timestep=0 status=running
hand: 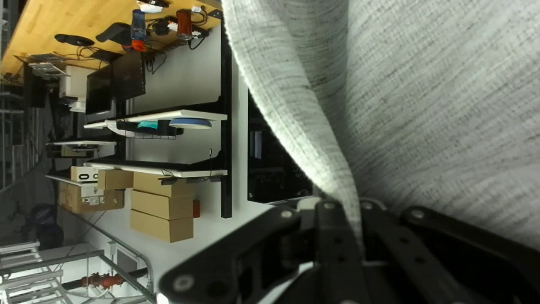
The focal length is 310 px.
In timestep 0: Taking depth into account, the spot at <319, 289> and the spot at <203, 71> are 2.18 metres apart.
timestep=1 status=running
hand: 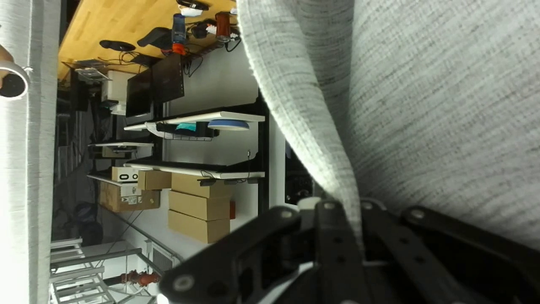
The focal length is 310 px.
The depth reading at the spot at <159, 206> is 3.20 metres.
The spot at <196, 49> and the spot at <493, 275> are 2.52 metres apart.
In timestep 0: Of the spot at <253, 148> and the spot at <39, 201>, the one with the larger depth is the spot at <39, 201>.
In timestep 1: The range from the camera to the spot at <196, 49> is 2.39 metres.
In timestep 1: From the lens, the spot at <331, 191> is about 0.13 metres away.
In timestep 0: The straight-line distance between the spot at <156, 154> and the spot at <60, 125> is 2.22 metres.
